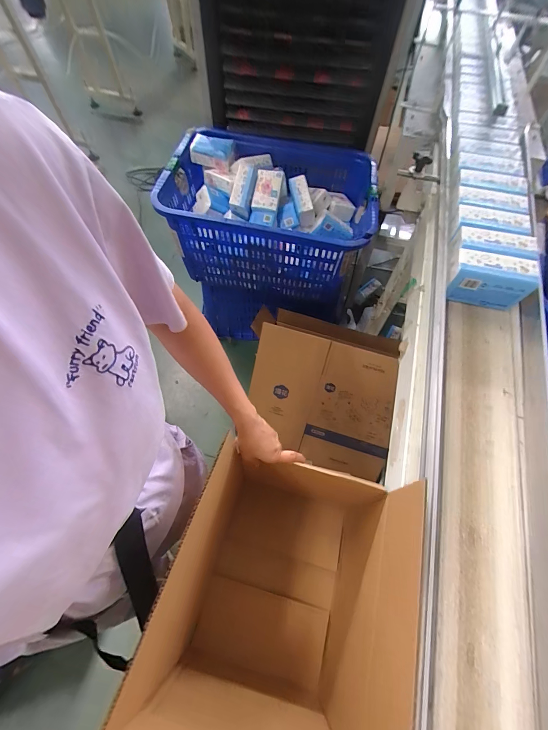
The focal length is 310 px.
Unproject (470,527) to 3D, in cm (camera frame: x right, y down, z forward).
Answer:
(28.6, 23.7, 44.9)

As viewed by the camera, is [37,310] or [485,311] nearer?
[37,310]

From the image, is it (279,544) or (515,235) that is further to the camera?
(279,544)

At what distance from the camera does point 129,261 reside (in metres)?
0.286

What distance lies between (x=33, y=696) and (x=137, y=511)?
1.128 metres

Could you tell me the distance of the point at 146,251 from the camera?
0.270 m

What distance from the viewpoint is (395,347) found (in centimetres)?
115.6

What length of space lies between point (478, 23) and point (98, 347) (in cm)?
133.9

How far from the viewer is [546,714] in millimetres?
371

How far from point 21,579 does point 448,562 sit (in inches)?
18.94

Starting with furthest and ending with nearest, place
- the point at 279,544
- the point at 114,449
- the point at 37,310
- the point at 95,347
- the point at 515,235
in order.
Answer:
the point at 279,544
the point at 515,235
the point at 114,449
the point at 95,347
the point at 37,310

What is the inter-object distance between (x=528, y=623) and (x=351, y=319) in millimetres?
1325

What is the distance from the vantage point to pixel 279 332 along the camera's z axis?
1085 millimetres

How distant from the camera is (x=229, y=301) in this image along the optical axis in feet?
4.331

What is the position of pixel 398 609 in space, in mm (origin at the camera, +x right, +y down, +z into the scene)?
(184, 361, 457)

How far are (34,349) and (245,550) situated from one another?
0.675 m

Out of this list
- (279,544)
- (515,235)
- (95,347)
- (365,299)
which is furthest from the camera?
(365,299)

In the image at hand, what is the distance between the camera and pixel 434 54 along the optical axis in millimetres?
956

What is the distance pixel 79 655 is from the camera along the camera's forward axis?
1002 mm

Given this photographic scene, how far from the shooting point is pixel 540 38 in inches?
46.68

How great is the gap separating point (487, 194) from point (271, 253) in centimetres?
60.2

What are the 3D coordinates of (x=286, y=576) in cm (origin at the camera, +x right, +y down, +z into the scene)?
(2.7, 45.5, 66.4)

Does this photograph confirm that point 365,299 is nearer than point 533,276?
No
